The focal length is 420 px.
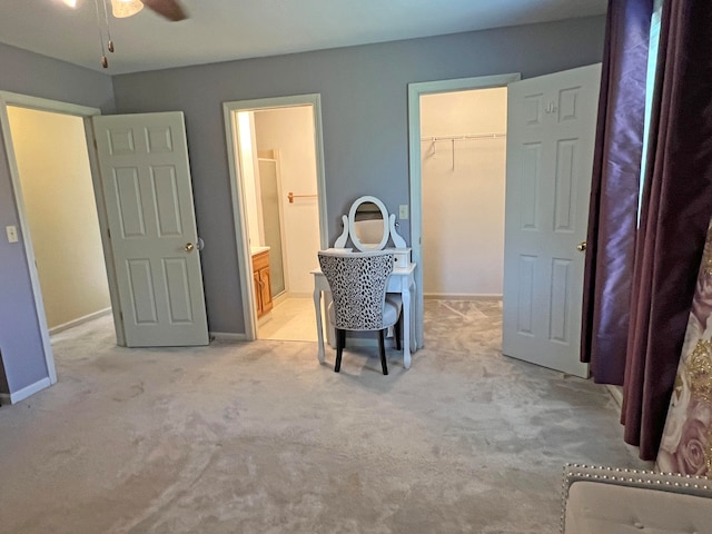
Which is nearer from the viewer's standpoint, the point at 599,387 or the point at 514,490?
the point at 514,490

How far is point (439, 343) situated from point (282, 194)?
9.29 feet

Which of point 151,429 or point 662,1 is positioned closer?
point 662,1

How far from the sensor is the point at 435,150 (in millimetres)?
4758

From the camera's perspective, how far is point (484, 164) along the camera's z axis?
466 cm

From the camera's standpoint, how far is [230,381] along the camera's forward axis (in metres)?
3.10

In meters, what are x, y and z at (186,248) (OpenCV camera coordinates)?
(-1.48, -0.16, 3.69)

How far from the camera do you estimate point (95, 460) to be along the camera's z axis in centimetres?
222

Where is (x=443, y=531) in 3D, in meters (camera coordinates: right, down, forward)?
(0.35, 1.04, 1.67)

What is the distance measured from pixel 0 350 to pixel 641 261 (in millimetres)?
3844

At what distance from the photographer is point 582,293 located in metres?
2.79

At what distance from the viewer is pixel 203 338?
151 inches

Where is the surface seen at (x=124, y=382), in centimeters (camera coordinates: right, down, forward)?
(-173, 86, 315)

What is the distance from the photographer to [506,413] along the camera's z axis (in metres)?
2.50

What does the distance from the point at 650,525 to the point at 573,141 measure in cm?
230

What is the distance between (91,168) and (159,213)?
715mm

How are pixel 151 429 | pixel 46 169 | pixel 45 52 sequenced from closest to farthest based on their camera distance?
pixel 151 429 < pixel 45 52 < pixel 46 169

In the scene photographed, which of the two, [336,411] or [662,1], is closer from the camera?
[662,1]

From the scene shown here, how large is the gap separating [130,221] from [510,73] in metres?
3.30

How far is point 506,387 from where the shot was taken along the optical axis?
2.82 m

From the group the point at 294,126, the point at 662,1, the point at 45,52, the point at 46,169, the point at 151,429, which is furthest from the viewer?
the point at 294,126

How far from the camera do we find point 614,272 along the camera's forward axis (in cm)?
215

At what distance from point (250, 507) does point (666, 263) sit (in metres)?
1.96
